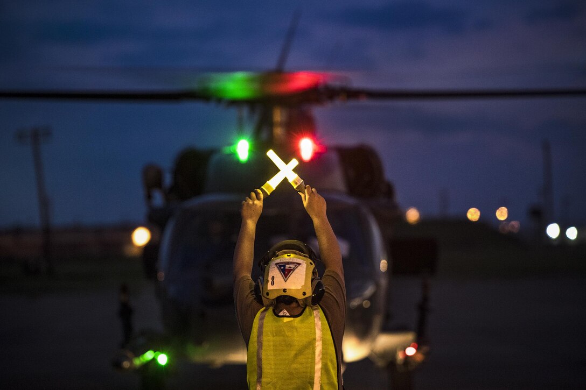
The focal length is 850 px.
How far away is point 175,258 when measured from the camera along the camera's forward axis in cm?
809

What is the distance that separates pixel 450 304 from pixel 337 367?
18.0 metres

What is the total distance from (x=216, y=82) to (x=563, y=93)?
4067 mm

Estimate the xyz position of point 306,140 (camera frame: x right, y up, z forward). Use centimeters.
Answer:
(11, 45, 699)

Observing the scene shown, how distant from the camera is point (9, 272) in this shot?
47.9 m

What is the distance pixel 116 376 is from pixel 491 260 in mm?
38741

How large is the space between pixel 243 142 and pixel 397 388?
128 inches

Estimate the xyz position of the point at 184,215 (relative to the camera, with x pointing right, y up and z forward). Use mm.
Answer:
(-1086, -210, 8477)

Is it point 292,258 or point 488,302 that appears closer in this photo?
point 292,258

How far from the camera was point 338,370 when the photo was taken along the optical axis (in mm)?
4254

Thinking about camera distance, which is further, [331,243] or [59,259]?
[59,259]

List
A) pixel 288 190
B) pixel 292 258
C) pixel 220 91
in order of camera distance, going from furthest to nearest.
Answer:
pixel 220 91
pixel 288 190
pixel 292 258

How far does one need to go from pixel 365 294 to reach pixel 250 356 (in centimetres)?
353

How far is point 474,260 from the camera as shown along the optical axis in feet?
156

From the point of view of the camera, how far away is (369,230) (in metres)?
8.34

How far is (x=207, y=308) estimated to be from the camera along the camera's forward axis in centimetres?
732

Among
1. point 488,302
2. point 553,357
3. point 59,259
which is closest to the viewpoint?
point 553,357

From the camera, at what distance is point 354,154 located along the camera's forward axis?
10.4 m

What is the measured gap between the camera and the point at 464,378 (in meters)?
10.6

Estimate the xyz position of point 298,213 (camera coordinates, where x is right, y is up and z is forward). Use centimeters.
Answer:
(5, -18, 818)

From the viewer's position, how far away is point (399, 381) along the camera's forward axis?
339 inches

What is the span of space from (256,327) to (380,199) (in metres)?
5.99

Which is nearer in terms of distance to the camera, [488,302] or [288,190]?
[288,190]
